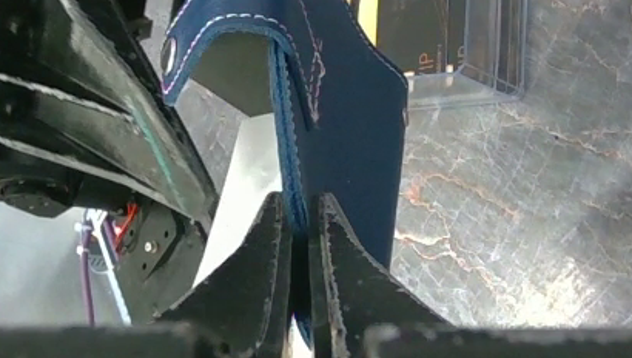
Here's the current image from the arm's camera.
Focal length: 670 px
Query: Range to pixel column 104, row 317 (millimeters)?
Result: 635 millimeters.
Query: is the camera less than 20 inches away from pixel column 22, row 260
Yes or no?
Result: No.
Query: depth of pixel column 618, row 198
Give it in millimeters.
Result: 322 millimeters.
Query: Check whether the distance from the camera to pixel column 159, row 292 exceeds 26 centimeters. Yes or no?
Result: Yes.
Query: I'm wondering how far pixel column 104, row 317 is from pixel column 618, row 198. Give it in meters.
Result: 0.481 meters.
